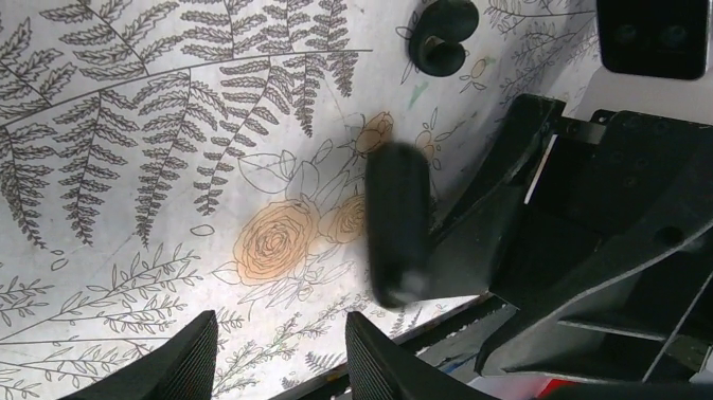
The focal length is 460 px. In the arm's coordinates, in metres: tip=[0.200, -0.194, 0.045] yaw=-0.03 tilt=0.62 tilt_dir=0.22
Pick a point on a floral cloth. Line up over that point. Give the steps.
Floral cloth: pixel (105, 150)
Spot straight below the gripper: (228, 255)
Offset right in the picture ≈ -0.033 m
Offset up in the picture ≈ 0.054 m
Picture right, in the arm's axes = (cos(yaw), sin(yaw)) = (cos(-0.03), sin(-0.03)) = (1.000, -0.030)
Picture up, in the arm's axes = (-sin(yaw), cos(yaw)) = (0.030, 1.000)
Move = offset right × picture right + offset up × picture up = -0.033 × (1.000, -0.030) + 0.054 × (0.030, 1.000) = (-0.031, 0.055) m
Goal = tip + move = (0.200, -0.194) + (-0.031, 0.055) = (0.169, -0.139) m
Distance to move = √((-0.031)² + 0.055²) = 0.063 m
Lined up before moving (within 0.02 m)? 0.063 ≥ 0.02, so no
